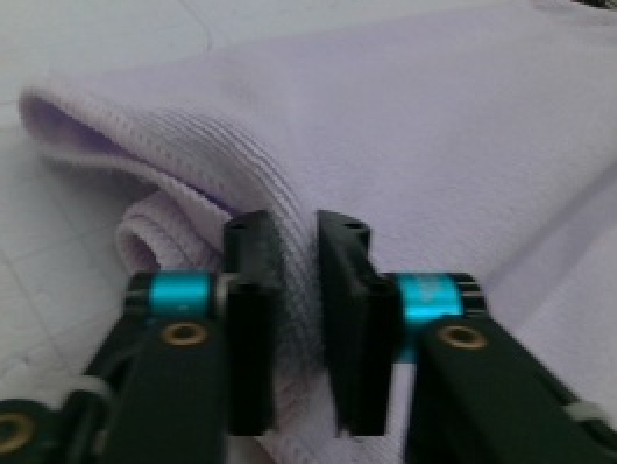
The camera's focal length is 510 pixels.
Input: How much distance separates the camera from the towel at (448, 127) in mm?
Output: 202 mm
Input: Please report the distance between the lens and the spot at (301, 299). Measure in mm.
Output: 97 mm
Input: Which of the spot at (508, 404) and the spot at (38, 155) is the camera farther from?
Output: The spot at (38, 155)
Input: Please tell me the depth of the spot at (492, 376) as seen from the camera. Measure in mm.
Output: 63 mm
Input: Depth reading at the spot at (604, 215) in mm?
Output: 245 mm
